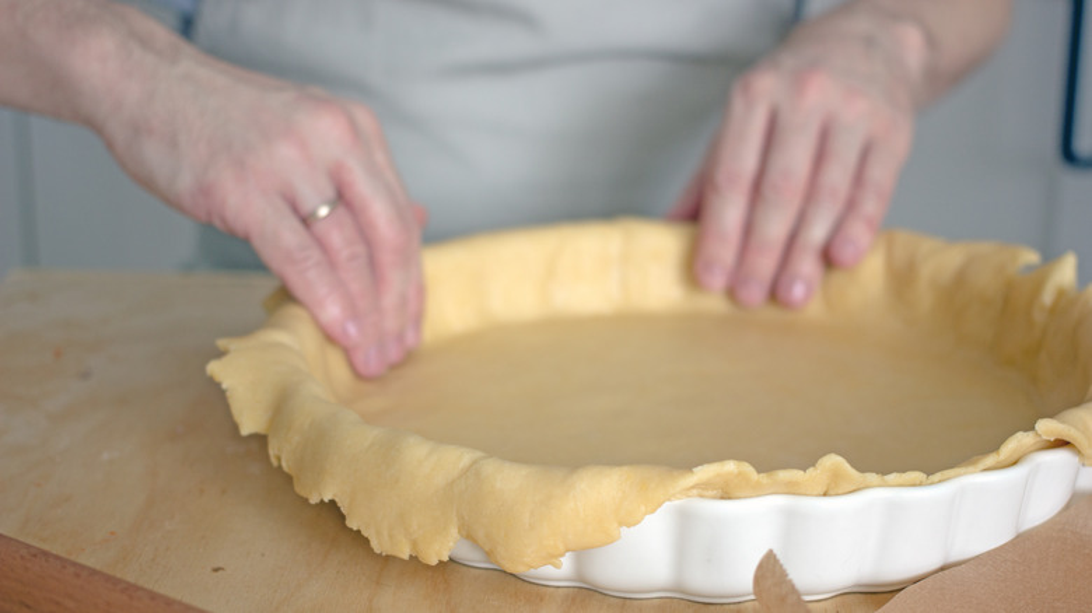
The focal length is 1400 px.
From the camera, how far is the white ceramic tart dish at (815, 536)? Answer: It's about 446 millimeters away.
